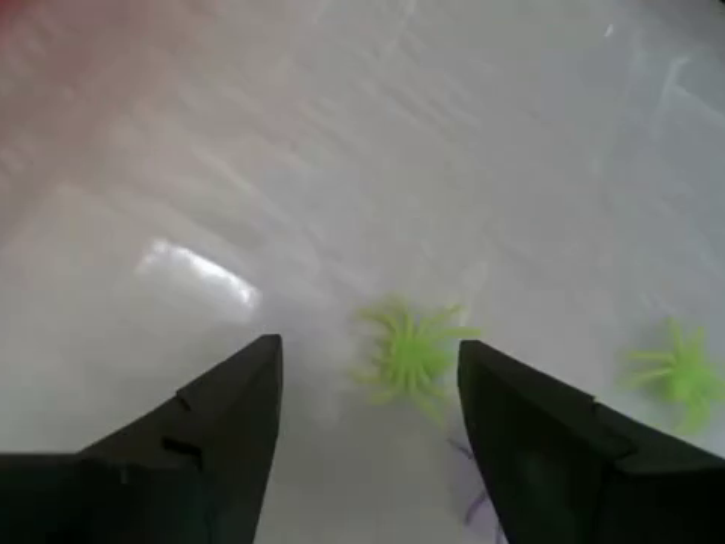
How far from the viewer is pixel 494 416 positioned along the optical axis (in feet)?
0.287

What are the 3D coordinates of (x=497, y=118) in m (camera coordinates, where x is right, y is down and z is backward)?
(0.040, -0.046, -0.149)

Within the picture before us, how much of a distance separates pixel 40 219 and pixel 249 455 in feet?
0.268

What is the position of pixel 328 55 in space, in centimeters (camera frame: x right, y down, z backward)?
(-1.0, -6.3, -14.1)

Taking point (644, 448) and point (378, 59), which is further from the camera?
point (378, 59)

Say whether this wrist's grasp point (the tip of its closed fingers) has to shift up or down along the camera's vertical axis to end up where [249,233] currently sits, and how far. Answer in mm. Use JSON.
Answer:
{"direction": "up", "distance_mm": 29}

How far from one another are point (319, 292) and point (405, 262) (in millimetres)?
25

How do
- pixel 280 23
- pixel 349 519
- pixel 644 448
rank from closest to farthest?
pixel 644 448 < pixel 349 519 < pixel 280 23

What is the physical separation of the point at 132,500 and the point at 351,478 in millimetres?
84

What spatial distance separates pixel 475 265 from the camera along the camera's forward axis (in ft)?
0.451

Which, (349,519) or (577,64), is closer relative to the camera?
(349,519)

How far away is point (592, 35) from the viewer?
0.164m

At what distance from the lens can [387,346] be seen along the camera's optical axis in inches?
4.99

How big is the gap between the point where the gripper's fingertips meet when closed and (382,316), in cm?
2.0

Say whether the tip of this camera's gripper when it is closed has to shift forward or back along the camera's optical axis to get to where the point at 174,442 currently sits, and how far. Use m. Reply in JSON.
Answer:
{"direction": "back", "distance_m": 0.050}

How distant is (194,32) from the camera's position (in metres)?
0.132

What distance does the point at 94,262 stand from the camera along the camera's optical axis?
4.49 inches

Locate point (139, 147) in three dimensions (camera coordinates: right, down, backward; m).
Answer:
(-0.058, -0.032, -0.122)

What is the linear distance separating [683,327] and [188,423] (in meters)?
0.144

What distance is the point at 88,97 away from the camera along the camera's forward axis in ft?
0.399

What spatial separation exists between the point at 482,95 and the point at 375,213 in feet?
0.170

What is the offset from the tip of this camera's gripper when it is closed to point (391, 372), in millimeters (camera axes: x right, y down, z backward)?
(4, 7, -16)

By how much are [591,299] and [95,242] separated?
0.134 meters

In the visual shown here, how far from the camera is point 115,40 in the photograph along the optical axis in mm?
126

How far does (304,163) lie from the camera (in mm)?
132

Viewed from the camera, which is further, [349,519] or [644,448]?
[349,519]

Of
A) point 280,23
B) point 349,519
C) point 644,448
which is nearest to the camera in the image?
point 644,448
